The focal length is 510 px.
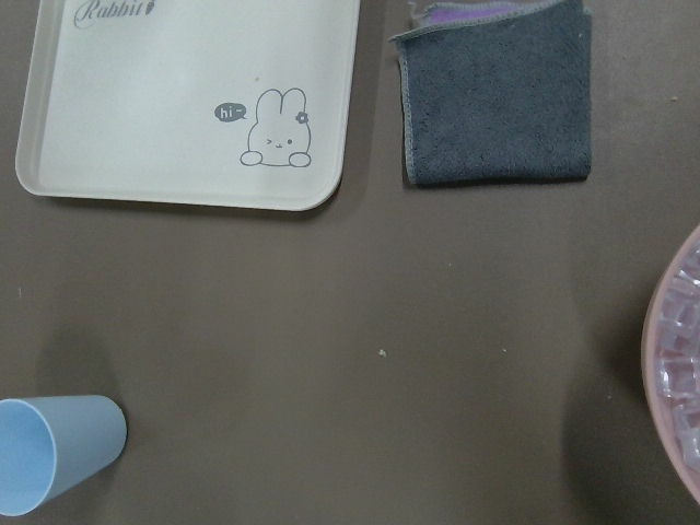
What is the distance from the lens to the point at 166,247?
0.418 metres

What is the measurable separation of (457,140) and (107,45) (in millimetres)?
328

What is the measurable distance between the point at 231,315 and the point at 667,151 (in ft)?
1.074

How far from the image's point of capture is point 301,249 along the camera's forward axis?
38.6cm

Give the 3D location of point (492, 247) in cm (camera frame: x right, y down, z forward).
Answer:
(9.8, -0.9, 35.0)

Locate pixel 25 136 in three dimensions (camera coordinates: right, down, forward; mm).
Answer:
(-295, -113, 457)

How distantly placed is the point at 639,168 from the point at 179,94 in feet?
1.168

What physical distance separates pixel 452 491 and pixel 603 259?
184 millimetres

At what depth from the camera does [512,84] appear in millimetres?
347

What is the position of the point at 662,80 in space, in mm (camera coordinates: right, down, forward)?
(204, -119, 331)

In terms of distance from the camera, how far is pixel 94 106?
45.0 cm

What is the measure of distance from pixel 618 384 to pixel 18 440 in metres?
0.426

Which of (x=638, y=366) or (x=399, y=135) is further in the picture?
(x=399, y=135)

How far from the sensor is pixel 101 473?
0.413 metres

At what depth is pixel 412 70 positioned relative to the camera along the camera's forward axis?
369mm

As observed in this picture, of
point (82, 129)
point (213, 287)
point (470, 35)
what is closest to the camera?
point (470, 35)

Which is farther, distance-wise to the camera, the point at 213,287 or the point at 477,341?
the point at 213,287

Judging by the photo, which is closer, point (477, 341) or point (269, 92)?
point (477, 341)

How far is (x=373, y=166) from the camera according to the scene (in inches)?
14.87

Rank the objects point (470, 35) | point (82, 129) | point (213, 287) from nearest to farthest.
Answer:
point (470, 35) → point (213, 287) → point (82, 129)

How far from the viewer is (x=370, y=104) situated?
0.383m

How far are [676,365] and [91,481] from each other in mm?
432

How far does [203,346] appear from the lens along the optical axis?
0.400 metres
